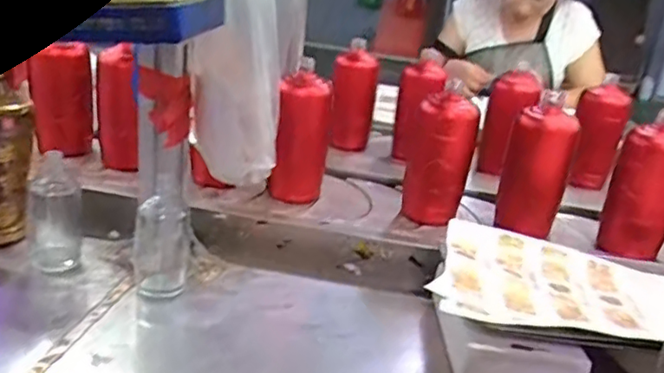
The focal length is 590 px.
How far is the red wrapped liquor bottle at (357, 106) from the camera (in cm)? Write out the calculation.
Opposite edges: (359, 49), (345, 151)
Physical size ≈ 19.4 cm
Apparent size = √((359 − 345)² + (151 − 49)²) = 103 px
Depth = focal length × physical size ÷ apparent size = 590 × 19.4 ÷ 103 = 111.1 cm
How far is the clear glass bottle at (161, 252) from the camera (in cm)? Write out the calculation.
Opposite edges: (161, 195), (161, 298)
Physical size ≈ 10.9 cm
Apparent size = 298 − 195 = 103 px
Depth = focal length × physical size ÷ apparent size = 590 × 10.9 ÷ 103 = 62.4 cm
